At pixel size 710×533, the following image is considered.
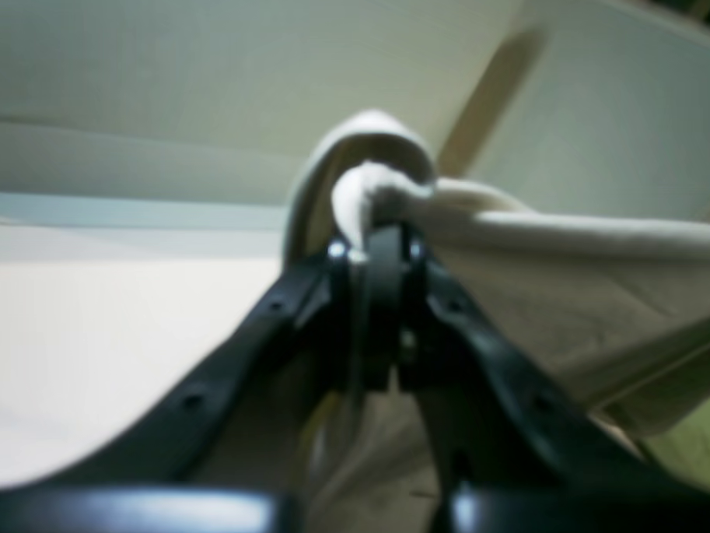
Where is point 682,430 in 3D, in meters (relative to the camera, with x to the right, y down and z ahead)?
(0.531, 0.266, 0.663)

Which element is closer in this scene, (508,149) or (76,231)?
(76,231)

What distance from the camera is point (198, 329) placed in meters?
0.491

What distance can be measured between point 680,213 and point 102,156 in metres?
0.799

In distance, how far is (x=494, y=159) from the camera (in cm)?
85.5

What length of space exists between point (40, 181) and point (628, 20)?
88.4 cm

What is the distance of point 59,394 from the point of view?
15.36 inches

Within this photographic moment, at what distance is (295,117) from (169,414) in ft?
1.966

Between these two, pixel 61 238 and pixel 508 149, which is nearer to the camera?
pixel 61 238

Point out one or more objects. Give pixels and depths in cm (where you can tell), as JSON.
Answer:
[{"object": "t-shirt", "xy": [608, 294]}, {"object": "table", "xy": [18, 334], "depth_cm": 42.0}]

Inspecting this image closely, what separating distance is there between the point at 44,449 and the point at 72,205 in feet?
1.110

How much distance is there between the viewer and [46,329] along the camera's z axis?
1.420ft

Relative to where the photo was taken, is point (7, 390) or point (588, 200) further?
point (588, 200)

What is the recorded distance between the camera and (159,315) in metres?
0.488

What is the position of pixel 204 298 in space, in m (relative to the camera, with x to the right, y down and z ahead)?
(-0.184, 0.039, 0.527)

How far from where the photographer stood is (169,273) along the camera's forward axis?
53.8 cm

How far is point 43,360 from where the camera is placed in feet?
1.339

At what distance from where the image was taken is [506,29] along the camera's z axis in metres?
0.635
